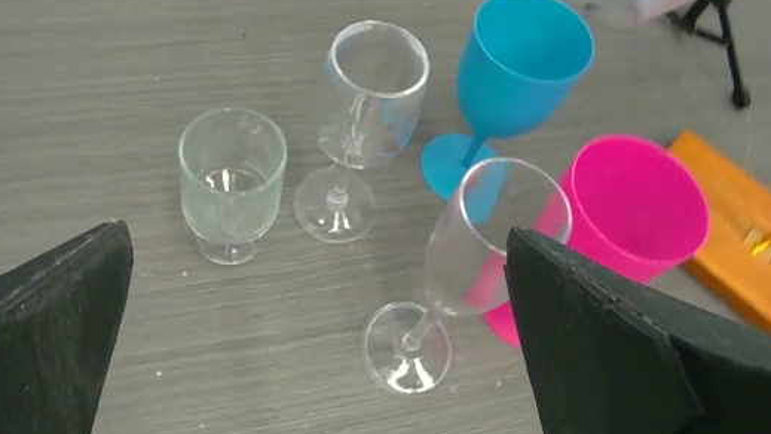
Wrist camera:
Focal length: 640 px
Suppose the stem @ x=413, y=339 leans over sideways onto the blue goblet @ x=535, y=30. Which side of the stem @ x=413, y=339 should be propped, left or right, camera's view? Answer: right
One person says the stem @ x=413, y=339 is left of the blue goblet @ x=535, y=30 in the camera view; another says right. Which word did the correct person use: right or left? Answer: left
